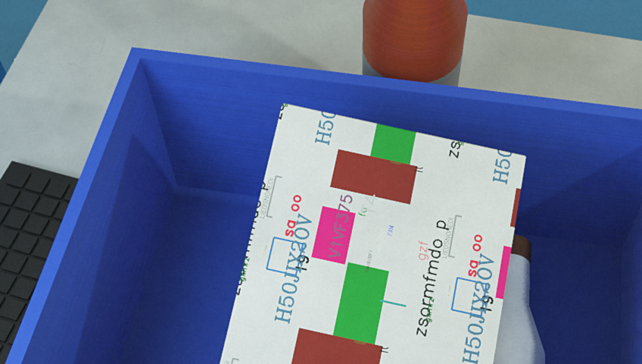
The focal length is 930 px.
[INFO] the surface at <383, 8> depth: 65cm.
[INFO] the surface at <62, 186> depth from viewpoint: 80cm.
[INFO] estimated depth of the surface at <294, 60>: 90cm.
